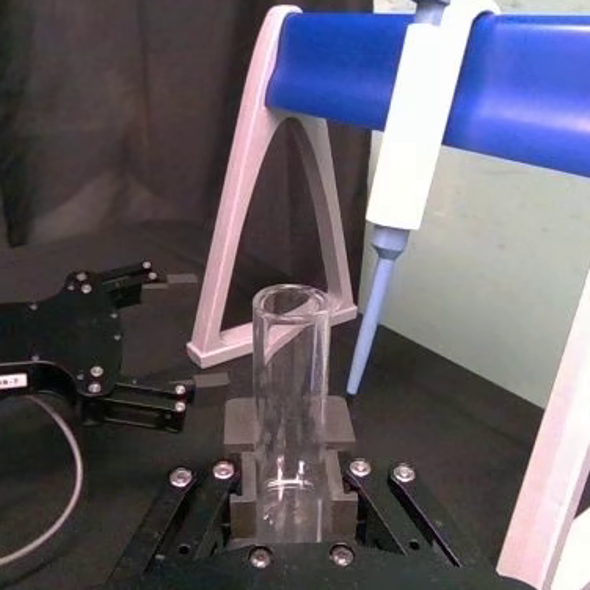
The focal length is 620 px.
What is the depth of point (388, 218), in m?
0.316
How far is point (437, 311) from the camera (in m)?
0.887
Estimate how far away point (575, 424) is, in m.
0.255
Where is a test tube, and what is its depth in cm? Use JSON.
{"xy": [280, 421], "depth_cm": 13.9}
